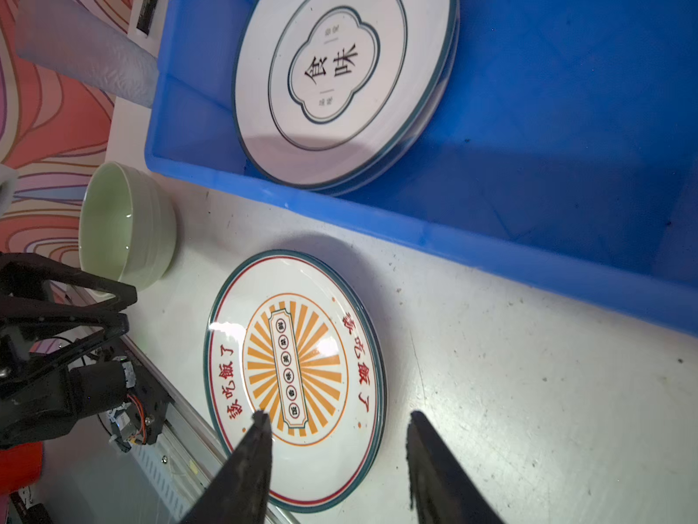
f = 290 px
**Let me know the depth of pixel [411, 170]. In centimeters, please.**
22.0cm

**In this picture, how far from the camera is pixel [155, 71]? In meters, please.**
0.401m

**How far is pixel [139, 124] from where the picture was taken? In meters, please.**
0.455m

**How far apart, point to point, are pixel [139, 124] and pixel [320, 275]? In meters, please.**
0.436m

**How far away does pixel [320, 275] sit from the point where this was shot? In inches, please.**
9.4in

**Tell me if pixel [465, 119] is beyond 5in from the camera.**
yes

